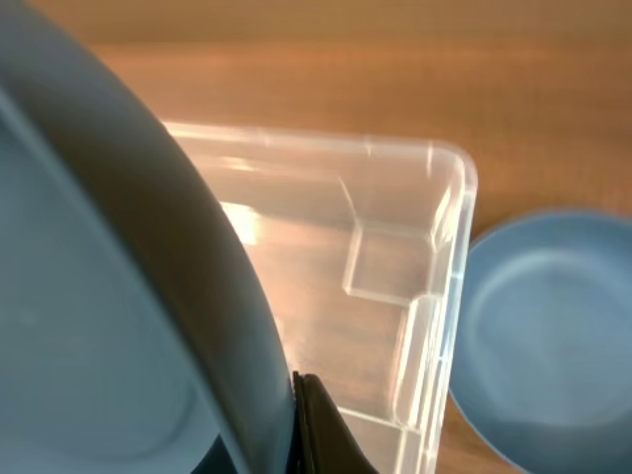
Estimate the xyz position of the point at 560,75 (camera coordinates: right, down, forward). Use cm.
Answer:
(24.8, -16.4, 44.5)

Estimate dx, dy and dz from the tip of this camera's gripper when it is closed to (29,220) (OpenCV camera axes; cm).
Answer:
(-6.2, -3.8, 0.2)

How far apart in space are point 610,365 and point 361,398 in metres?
0.200

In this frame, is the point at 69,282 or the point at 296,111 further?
the point at 296,111

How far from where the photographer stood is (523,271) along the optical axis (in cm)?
38.8

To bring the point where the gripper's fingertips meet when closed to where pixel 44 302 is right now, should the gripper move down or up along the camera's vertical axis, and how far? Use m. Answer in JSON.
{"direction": "up", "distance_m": 0.018}

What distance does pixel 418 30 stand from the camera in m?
0.478

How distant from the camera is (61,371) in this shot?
11.4 centimetres

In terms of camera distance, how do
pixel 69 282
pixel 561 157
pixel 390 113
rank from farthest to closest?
pixel 390 113, pixel 561 157, pixel 69 282

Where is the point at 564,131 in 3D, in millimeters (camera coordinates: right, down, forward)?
(239, -103, 425)

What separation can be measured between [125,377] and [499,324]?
34.2 cm

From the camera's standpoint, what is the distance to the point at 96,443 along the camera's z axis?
4.81 inches

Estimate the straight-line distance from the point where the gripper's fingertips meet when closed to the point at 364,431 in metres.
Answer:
0.307

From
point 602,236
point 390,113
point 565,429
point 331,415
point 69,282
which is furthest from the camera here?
point 390,113

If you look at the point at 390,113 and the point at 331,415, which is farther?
the point at 390,113

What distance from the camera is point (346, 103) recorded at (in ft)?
1.600

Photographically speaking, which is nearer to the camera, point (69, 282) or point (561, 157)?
point (69, 282)

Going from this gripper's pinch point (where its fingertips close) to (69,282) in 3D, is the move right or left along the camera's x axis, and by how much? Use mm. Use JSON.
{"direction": "left", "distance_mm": 55}

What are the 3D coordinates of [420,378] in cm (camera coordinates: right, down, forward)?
(8.9, 12.2, 37.3)

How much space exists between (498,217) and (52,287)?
0.388m

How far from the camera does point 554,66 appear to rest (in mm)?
450

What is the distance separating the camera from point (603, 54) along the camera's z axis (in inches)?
17.45

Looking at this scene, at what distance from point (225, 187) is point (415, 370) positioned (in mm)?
244

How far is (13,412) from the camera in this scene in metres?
0.126

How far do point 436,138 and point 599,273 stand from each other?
192mm

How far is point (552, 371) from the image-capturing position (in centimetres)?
35.8

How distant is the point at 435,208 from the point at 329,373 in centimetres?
17.3
